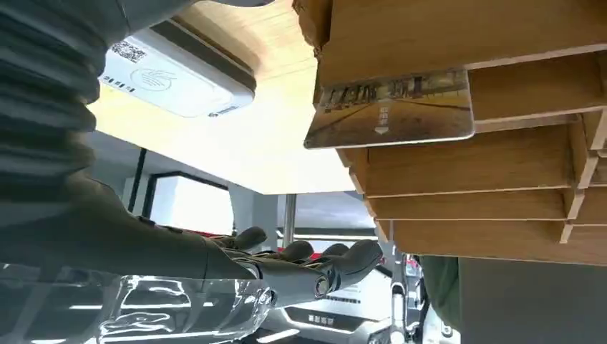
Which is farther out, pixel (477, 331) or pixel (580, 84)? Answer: Pixel (477, 331).
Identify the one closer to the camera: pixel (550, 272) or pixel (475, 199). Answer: Pixel (475, 199).
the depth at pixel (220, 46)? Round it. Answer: 23 cm.
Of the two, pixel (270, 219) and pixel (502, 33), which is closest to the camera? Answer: Pixel (502, 33).
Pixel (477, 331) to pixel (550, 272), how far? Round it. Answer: 8 cm.
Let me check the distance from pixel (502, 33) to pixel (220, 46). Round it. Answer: 19 cm.
